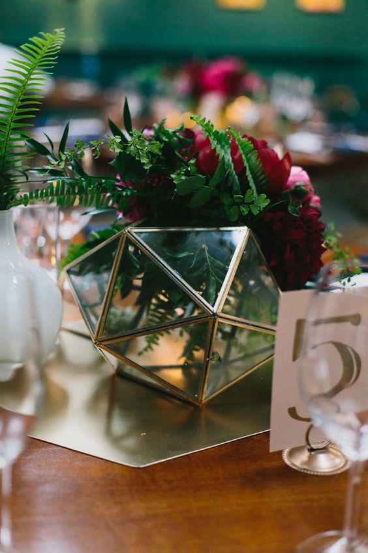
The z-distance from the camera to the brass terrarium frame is 85 centimetres.
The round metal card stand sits 81 centimetres from the camera.
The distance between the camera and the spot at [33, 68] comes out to 84 centimetres.
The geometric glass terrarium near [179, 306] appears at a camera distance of 87 centimetres.
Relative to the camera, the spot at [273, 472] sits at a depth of 79 centimetres.
